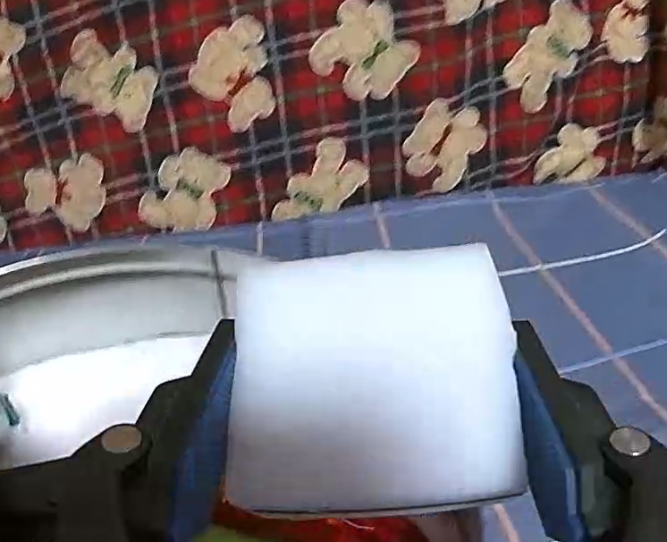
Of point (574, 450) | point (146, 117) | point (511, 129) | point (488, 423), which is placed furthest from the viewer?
point (511, 129)

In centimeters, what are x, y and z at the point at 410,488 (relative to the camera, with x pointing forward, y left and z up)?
(9.4, -1.3, -4.0)

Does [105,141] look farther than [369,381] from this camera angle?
Yes

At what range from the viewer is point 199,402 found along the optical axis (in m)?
0.093

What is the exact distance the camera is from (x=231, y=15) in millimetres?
343

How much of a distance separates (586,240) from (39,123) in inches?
15.98

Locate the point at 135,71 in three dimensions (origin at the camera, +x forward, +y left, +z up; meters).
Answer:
(0.353, 0.143, 0.137)

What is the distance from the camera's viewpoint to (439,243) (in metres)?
0.374

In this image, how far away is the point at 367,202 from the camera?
42.9 cm

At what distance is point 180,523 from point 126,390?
198mm

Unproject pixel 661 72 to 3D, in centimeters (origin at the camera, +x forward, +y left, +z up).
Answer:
(38.5, -27.9, 16.1)

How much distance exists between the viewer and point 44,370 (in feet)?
0.867

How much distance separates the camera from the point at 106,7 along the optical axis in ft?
1.056

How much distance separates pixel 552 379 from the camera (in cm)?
9.4

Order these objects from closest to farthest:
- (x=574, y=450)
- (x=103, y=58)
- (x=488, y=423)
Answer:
1. (x=574, y=450)
2. (x=488, y=423)
3. (x=103, y=58)

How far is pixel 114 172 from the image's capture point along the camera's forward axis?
0.392 m

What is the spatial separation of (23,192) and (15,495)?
1.257 ft

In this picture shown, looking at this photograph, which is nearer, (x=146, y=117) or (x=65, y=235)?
(x=146, y=117)

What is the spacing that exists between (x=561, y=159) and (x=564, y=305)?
18.1 centimetres

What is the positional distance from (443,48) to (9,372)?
0.353m

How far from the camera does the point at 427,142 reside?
405 millimetres

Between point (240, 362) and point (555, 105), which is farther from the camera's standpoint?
point (555, 105)

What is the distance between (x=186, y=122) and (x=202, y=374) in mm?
317
